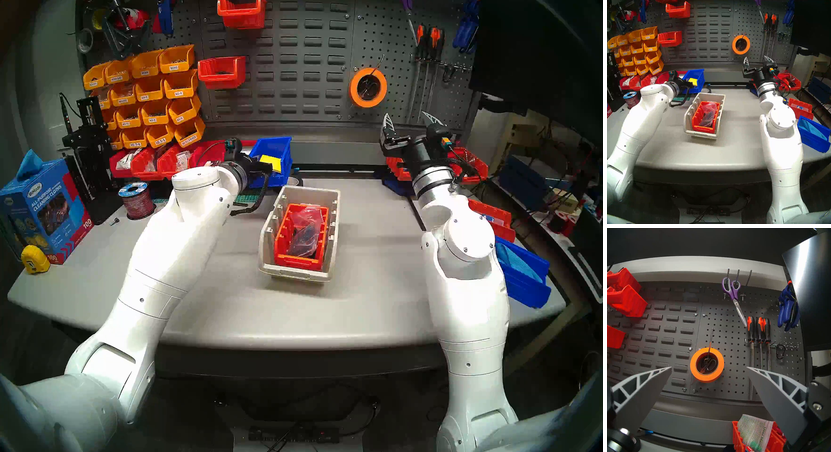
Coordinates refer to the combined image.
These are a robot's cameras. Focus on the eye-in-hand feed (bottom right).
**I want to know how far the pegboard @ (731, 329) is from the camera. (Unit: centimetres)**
In this image, the depth of the pegboard @ (731, 329) is roughly 45.7 centimetres.

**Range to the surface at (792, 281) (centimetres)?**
The surface at (792, 281) appears at a camera distance of 32.3 centimetres.

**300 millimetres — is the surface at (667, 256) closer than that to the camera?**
No

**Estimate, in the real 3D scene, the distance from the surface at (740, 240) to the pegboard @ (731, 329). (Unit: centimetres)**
distance from the surface at (740, 240) to the pegboard @ (731, 329) is roughly 42.4 centimetres

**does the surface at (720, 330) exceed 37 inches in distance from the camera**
No

